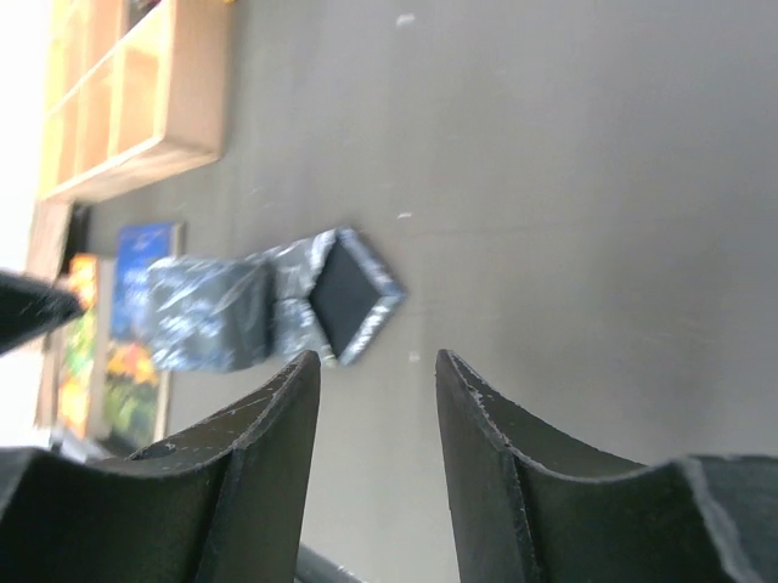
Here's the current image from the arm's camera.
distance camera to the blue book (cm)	45.1
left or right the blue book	left
